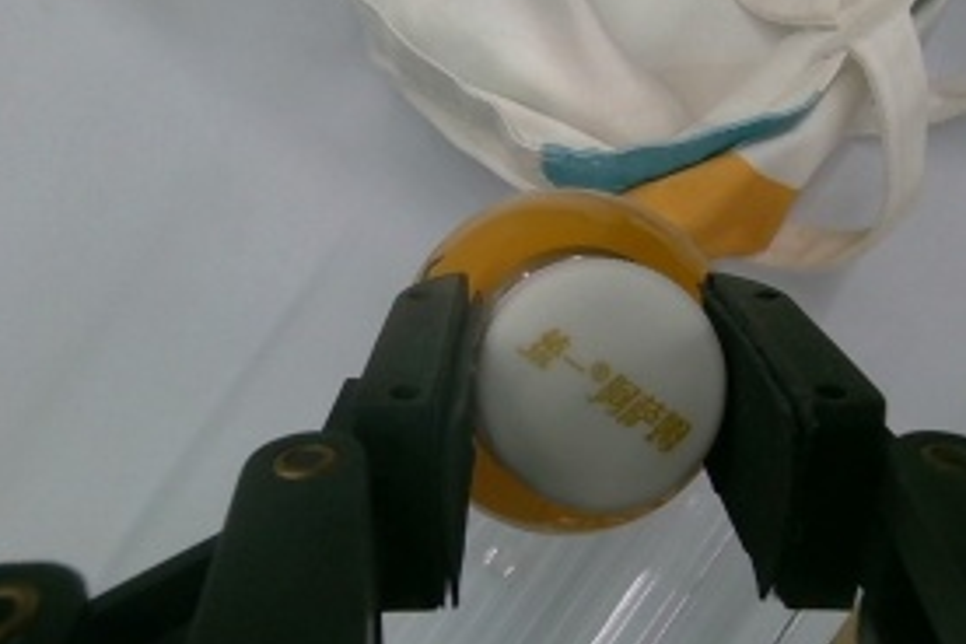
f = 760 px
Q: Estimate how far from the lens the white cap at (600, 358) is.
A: approx. 91mm
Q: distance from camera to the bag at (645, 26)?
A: approx. 330mm
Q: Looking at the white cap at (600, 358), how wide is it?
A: approx. 30mm
